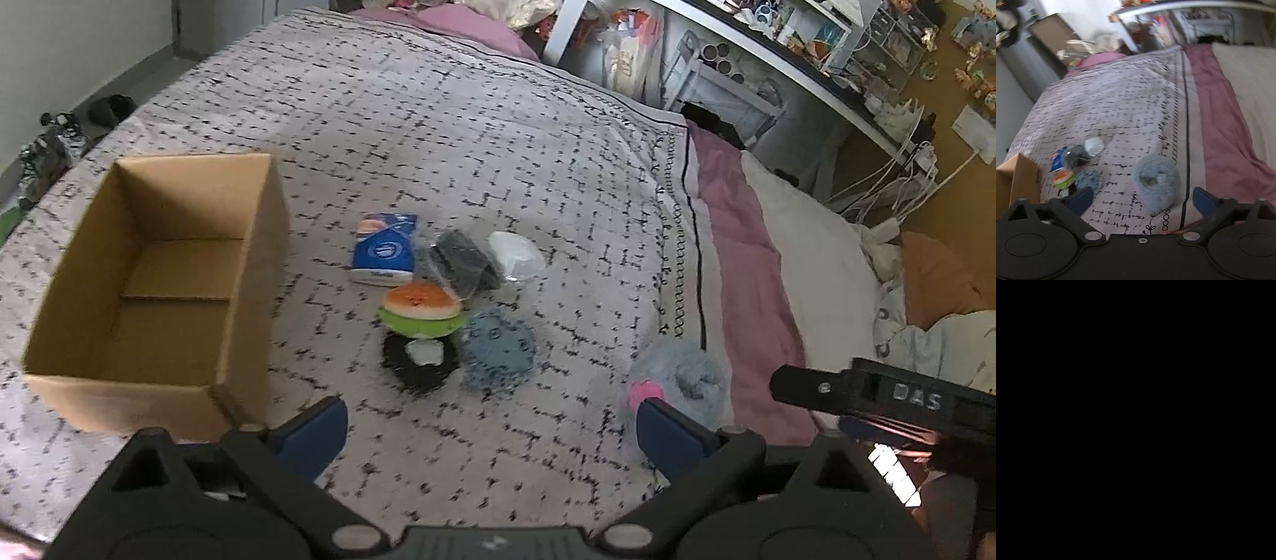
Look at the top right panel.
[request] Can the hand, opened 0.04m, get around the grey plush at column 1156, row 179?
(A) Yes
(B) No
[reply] (B) No
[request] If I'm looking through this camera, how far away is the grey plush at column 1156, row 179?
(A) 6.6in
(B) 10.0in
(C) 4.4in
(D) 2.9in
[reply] (B) 10.0in
